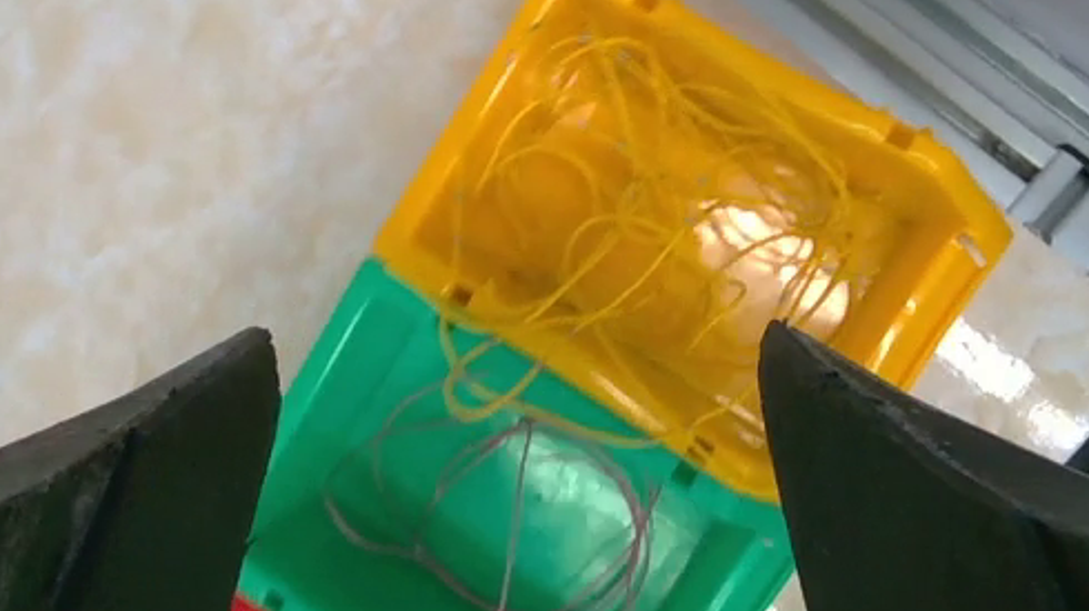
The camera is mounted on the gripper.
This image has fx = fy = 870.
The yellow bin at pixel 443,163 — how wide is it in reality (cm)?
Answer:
11.9 centimeters
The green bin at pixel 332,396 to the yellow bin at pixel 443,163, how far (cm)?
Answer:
9.4 centimeters
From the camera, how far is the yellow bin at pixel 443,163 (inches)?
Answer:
11.1 inches
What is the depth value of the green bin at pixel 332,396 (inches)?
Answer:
12.1 inches
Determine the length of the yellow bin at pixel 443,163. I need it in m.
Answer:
0.179 meters
